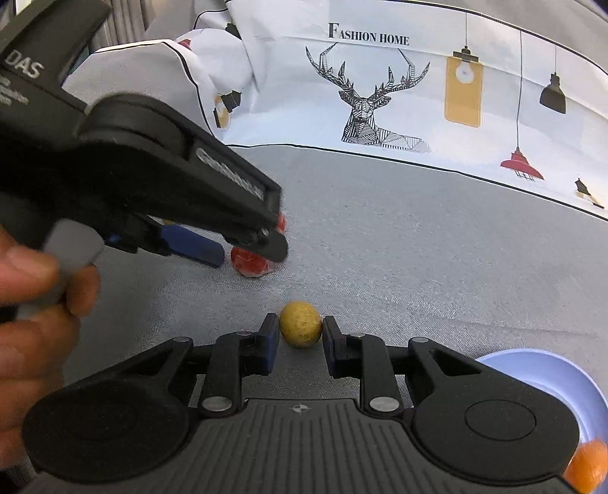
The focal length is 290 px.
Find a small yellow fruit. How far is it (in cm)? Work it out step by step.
Location: (298, 319)
Edge pixels: (300, 301), (300, 347)
Apparent size = 347 - 301 = 46 px
Real size ≈ 2.4 cm
Depth = focal length * real size / apparent size = 290 * 2.4 / 46 = 15.1 cm
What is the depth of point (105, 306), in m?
0.194
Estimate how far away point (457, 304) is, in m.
0.187
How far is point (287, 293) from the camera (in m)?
0.202
